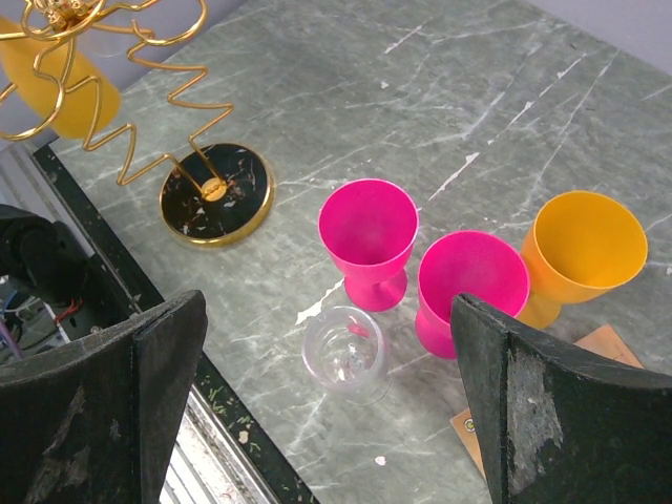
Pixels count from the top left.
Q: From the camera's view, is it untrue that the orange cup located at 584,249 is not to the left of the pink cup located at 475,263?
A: No
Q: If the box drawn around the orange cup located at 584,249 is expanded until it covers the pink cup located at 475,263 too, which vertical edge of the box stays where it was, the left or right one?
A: Right
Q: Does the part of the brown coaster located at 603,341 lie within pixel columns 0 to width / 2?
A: No
